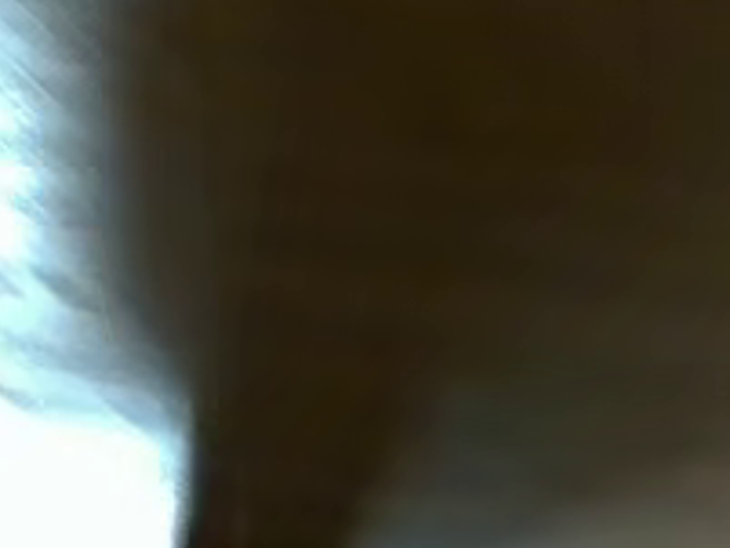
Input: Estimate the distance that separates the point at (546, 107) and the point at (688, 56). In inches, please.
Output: 0.3in
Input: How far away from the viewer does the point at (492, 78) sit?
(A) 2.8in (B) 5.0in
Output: A
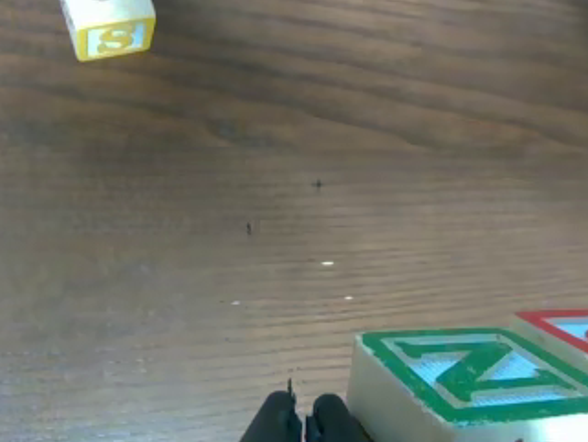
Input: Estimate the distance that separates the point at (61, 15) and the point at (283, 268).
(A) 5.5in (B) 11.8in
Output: A
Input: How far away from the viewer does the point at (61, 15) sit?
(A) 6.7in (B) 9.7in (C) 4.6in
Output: B
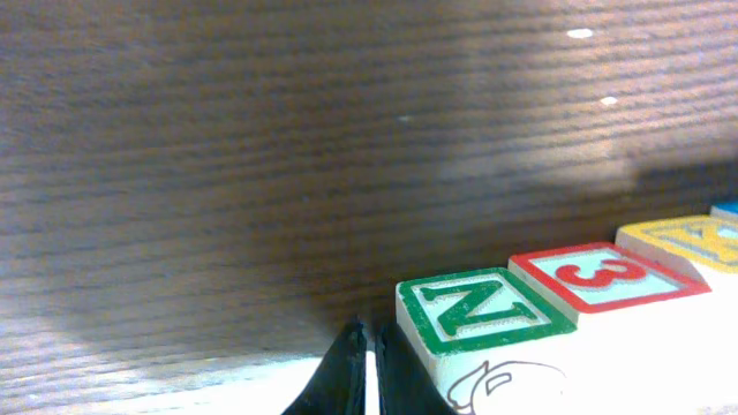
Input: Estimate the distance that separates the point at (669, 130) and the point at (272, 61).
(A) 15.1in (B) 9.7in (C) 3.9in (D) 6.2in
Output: C
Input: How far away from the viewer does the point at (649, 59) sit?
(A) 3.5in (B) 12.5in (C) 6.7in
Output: A
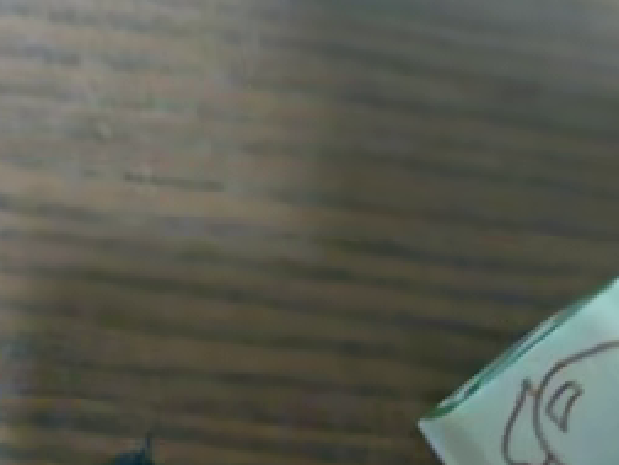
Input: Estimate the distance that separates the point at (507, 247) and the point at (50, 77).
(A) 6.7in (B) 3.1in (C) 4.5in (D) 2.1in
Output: B
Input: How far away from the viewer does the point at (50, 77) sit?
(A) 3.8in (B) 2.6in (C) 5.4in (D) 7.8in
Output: C
